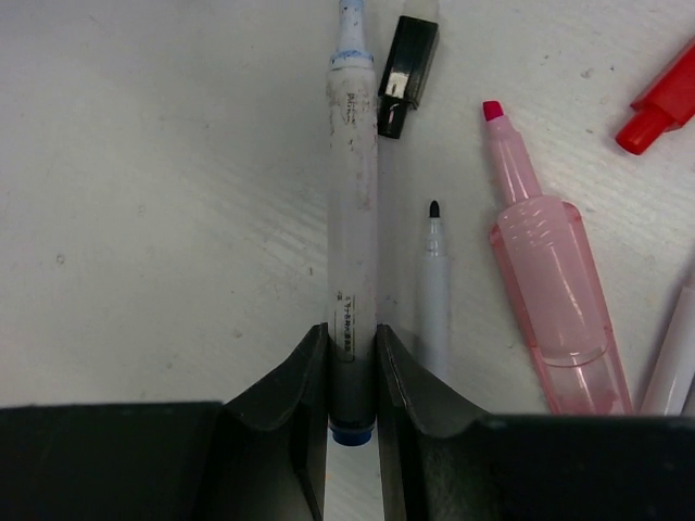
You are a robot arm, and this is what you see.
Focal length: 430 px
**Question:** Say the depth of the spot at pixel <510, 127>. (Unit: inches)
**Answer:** About 5.0 inches.

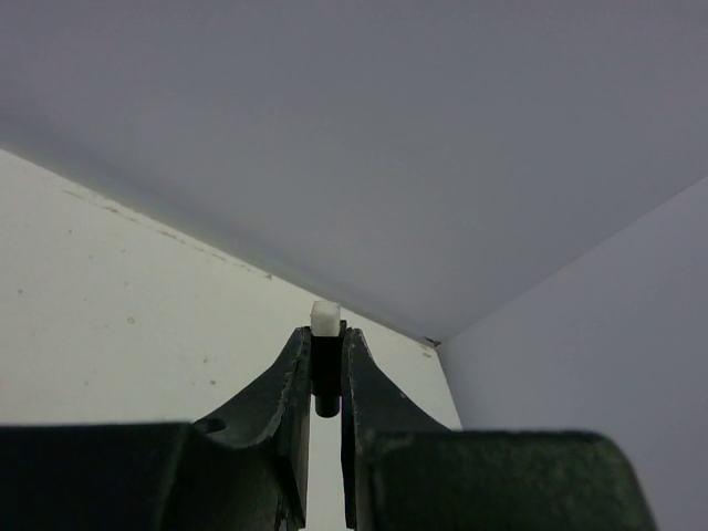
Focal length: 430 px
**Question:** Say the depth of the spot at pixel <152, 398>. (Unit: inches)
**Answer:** About 16.2 inches.

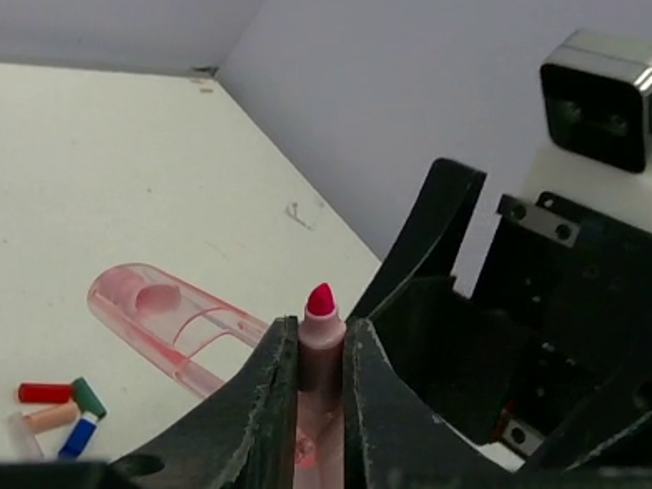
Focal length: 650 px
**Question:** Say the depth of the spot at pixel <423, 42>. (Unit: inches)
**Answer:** About 33.2 inches.

